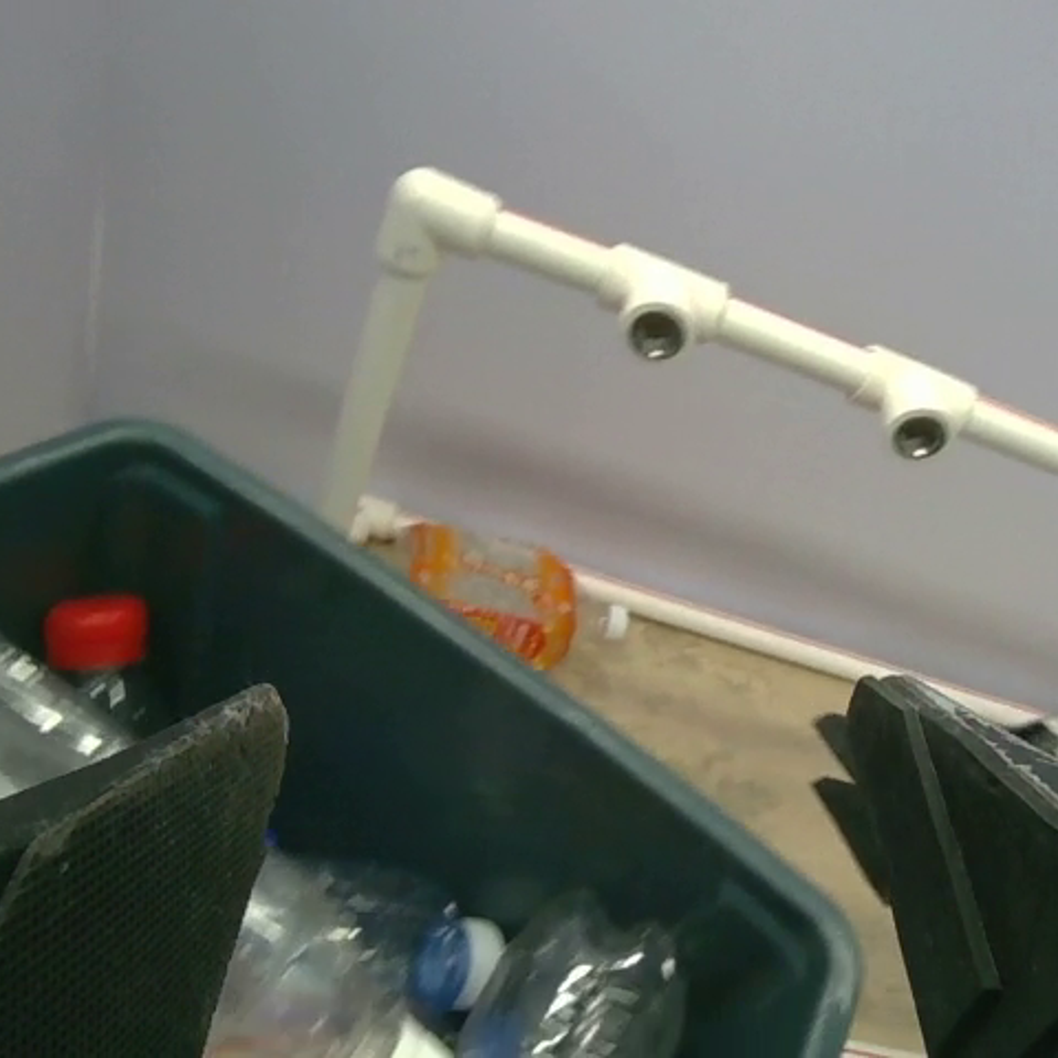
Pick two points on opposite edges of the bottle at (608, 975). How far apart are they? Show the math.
Real size ≈ 6.0 cm
Opposite edges: (494, 975), (677, 975)
Size in pixels = 677 − 494 = 183 px
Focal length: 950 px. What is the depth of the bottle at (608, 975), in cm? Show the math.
Depth = focal length × real size ÷ size in pixels = 950 × 6.0 ÷ 183 = 31.1 cm
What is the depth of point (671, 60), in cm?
61.3
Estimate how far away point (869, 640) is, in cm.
94.0
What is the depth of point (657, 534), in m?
0.860
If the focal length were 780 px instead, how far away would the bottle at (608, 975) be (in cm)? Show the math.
Depth = focal length × real size ÷ size in pixels = 780 × 6.0 ÷ 183 = 25.6 cm
